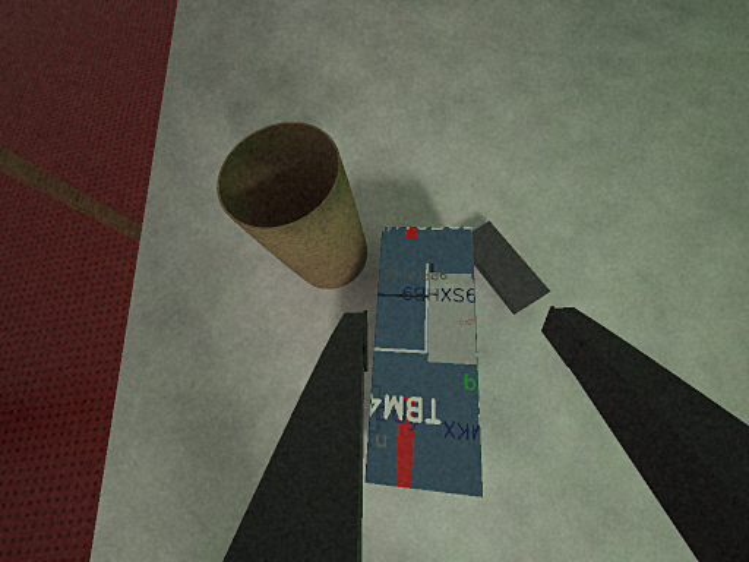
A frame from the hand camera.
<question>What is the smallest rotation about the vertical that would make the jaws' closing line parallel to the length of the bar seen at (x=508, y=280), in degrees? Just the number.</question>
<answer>61</answer>
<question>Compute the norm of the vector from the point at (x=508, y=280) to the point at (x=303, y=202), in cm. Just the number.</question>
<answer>19.9</answer>
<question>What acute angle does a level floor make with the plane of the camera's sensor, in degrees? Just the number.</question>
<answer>20</answer>
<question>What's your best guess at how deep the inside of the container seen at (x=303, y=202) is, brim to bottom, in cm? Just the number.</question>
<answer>12.5</answer>
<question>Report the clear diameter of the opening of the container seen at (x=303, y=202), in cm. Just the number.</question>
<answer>7.8</answer>
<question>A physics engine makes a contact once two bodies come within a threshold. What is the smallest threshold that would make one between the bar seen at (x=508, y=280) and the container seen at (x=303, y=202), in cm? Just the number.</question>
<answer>8.9</answer>
